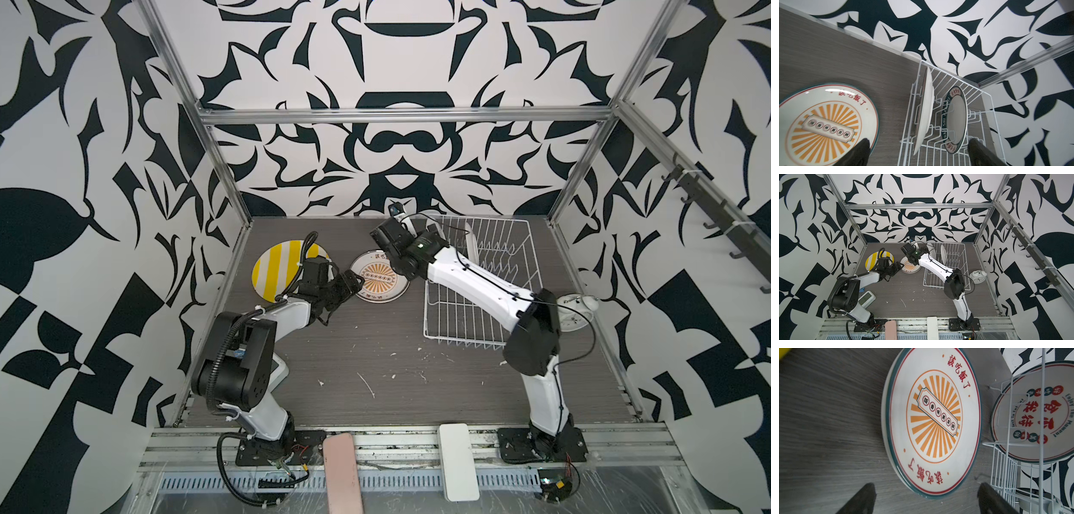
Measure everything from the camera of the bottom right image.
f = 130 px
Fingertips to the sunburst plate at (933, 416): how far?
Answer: About 0.102 meters
